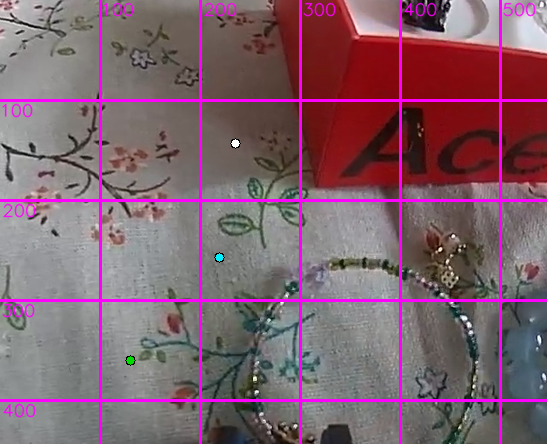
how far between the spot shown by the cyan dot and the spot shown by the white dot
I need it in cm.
roughly 4.0 cm
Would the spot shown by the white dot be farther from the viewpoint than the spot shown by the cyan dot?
yes
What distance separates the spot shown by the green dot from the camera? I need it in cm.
roughly 12.4 cm
